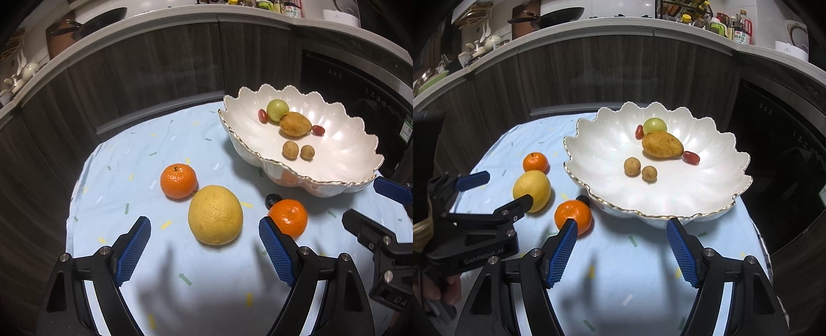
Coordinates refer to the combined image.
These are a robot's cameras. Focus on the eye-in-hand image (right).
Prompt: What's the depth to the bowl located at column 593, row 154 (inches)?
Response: It's roughly 10.3 in from the lens.

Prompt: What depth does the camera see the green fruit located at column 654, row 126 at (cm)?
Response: Depth: 28.8 cm.

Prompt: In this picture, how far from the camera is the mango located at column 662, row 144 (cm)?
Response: I'd say 25.8 cm.

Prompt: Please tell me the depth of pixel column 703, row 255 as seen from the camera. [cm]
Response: Roughly 7.1 cm from the viewpoint.

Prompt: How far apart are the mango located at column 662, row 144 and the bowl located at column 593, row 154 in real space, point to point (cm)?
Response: ~11.7 cm

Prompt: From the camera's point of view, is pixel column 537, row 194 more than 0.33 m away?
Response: no

